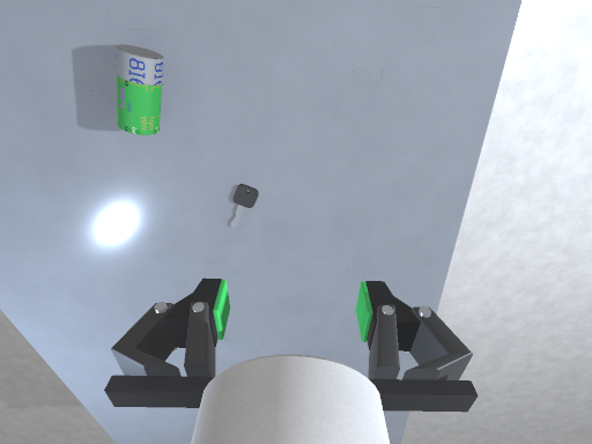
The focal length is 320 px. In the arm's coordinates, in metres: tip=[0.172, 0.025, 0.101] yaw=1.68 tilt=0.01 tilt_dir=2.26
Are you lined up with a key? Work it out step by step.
Key: pixel (243, 200)
Where the gripper would land: (293, 148)
Offset right in the image ≈ -0.053 m
Offset up in the image ≈ -0.058 m
Image right, in the arm's axes = (cos(yaw), sin(yaw)) = (cos(1.68), sin(1.68)) = (-0.109, 0.994)
Image up, in the arm's axes = (-sin(yaw), cos(yaw)) = (-0.994, -0.109)
Move = offset right × image right + offset up × image up = -0.053 × (-0.109, 0.994) + (-0.058) × (-0.994, -0.109) = (0.063, -0.046) m
Target = tip + move = (0.172, 0.025) + (0.063, -0.046) = (0.235, -0.021) m
Distance to move = √(0.063² + (-0.046)²) = 0.078 m
Lined up (within 0.02 m)? 0.078 ≥ 0.02, so no
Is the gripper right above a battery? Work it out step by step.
Battery: pixel (139, 89)
Where the gripper would land: (293, 148)
Offset right in the image ≈ -0.120 m
Offset up in the image ≈ 0.057 m
Image right, in the arm's axes = (cos(yaw), sin(yaw)) = (cos(1.68), sin(1.68)) = (-0.109, 0.994)
Image up, in the arm's axes = (-sin(yaw), cos(yaw)) = (-0.994, -0.109)
Move = offset right × image right + offset up × image up = -0.120 × (-0.109, 0.994) + 0.057 × (-0.994, -0.109) = (-0.044, -0.125) m
Target = tip + move = (0.172, 0.025) + (-0.044, -0.125) = (0.128, -0.100) m
Distance to move = √((-0.044)² + (-0.125)²) = 0.133 m
Lined up (within 0.02 m)? 0.133 ≥ 0.02, so no
